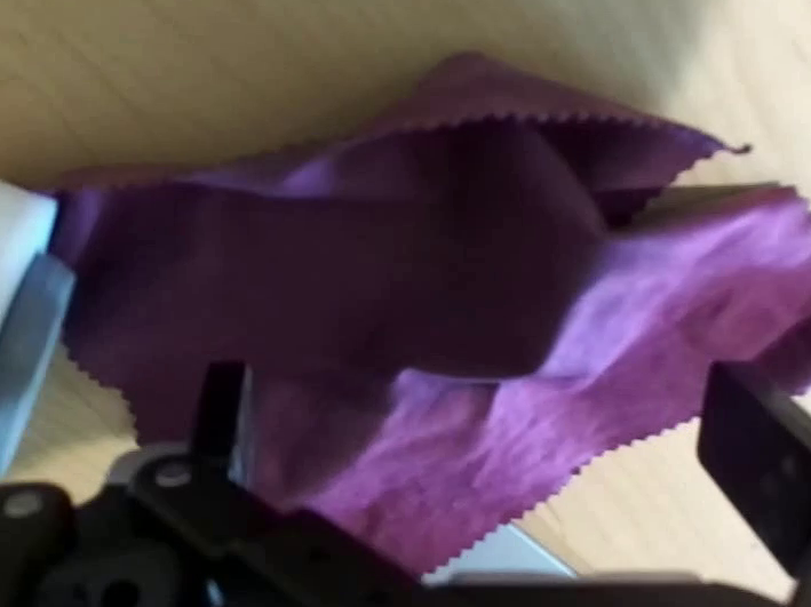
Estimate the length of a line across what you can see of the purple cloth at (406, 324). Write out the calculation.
Real size: about 15.3 cm
Edge pixels: (135, 418), (793, 192)
Size in the image = sqrt((793 - 135)^2 + (418 - 192)^2) = 696 px
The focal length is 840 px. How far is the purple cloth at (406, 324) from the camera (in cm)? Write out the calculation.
Distance = focal length * real size / size in the image = 840 * 15.3 / 696 = 18.5 cm
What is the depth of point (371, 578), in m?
0.09
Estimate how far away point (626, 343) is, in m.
0.20
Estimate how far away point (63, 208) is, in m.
0.17
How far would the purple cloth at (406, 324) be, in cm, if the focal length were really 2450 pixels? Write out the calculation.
Distance = focal length * real size / size in the image = 2450 * 15.3 / 696 = 53.9 cm
